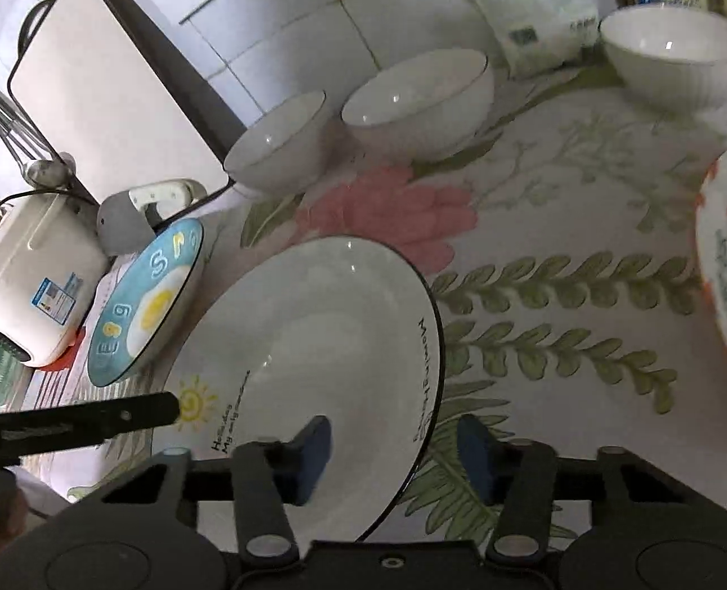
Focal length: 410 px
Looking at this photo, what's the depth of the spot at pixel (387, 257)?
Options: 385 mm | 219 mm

219 mm

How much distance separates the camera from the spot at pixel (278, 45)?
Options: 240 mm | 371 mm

371 mm

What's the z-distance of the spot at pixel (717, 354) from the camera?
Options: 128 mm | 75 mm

128 mm

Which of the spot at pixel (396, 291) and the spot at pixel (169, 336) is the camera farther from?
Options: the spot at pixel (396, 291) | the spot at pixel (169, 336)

the spot at pixel (169, 336)

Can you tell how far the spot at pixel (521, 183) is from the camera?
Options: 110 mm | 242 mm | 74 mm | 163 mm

242 mm

